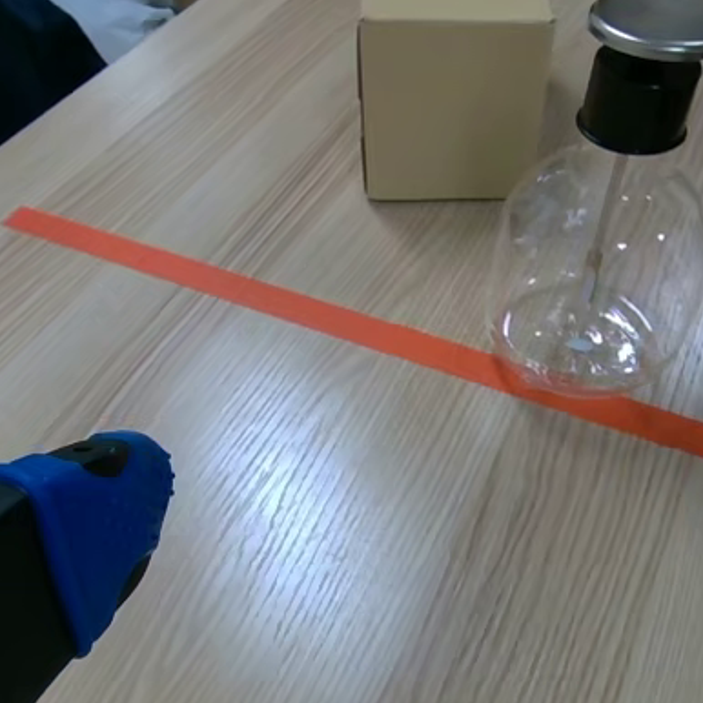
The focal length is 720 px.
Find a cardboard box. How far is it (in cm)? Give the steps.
Location: (452, 53)
Edge pixels: (359, 91), (545, 91)
Apparent size = 545 - 359 = 186 px
Real size: about 9.7 cm
Distance = focal length * real size / apparent size = 720 * 9.7 / 186 = 37.5 cm
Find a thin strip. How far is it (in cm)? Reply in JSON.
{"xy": [651, 423], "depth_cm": 32.1}
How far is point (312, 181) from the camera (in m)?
0.430
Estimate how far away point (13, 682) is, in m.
0.081
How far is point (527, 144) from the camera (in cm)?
39.8
